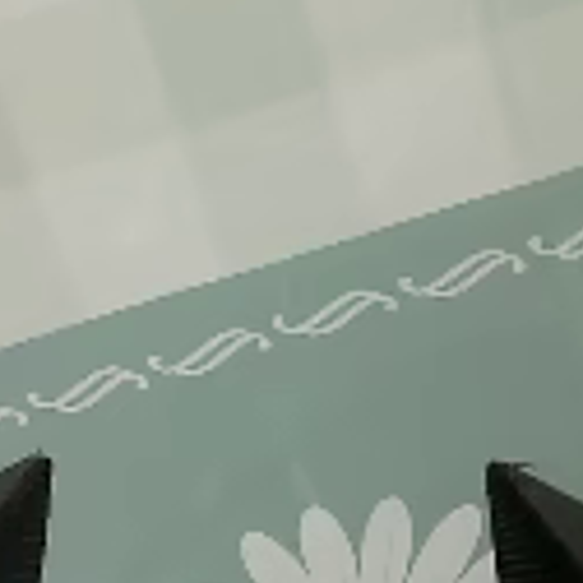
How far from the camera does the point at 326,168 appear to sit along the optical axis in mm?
283

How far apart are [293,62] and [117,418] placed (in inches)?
4.18

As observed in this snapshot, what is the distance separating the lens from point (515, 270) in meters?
0.292

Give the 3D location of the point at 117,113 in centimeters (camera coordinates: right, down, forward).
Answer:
(-4.3, -4.4, 27.8)

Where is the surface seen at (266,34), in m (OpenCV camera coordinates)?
(-0.006, -0.063, 0.273)

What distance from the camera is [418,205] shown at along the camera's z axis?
0.942 ft

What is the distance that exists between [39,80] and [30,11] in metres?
0.017

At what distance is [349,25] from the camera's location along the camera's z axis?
27.3 centimetres

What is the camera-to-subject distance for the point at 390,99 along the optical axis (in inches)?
10.97

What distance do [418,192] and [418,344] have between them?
0.136 ft

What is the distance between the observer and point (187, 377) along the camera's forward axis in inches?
11.77

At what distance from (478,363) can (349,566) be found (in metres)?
0.070

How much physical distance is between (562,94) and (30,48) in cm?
13.2

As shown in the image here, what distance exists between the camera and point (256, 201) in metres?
0.285

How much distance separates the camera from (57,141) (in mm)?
280

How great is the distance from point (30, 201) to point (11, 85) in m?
0.029

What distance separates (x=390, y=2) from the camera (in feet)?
0.892

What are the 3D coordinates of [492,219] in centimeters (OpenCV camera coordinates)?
(5.2, -1.9, 28.9)
